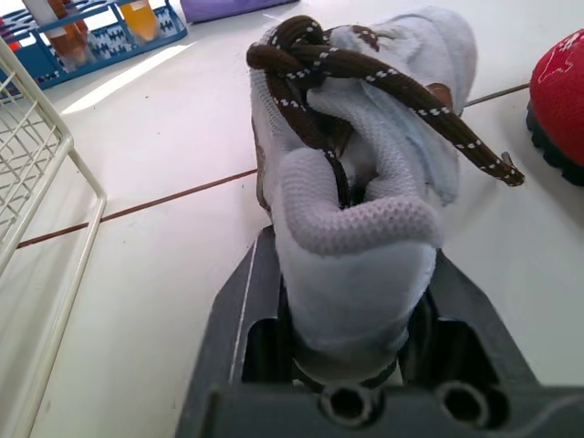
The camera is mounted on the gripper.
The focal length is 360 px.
Could you tell me how far apart the spot at pixel (338,101) and the small pale shoe located at (365,137) really are (cm)?
~0.9 cm
Which has the larger depth value, the small pale shoe located at (365,137) or the spot at pixel (117,411)?
the spot at pixel (117,411)
distance camera the spot at pixel (151,51)
Report lengths in cm.
~33.2 cm
What's the z-distance of the spot at pixel (159,340) from the camera (cm)?
~10.8 cm
Along the camera's depth axis, how much farther is the spot at pixel (134,409) than the spot at pixel (349,353) (cm)?
~2.9 cm
